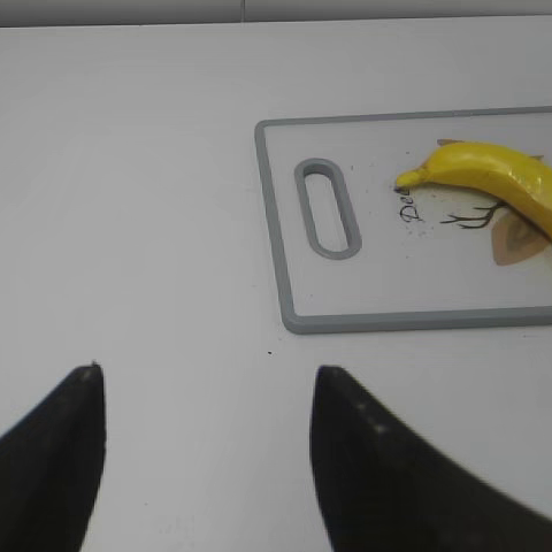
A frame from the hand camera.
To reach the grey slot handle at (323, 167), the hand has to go right.
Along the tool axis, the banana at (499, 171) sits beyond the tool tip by 0.332 metres.
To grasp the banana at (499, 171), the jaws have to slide right.
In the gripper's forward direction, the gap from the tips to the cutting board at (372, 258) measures 0.295 metres.
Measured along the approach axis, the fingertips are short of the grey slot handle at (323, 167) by 0.384 metres.
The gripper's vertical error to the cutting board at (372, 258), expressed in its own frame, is 0.074 metres down.
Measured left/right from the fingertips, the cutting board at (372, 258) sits 0.126 metres right.
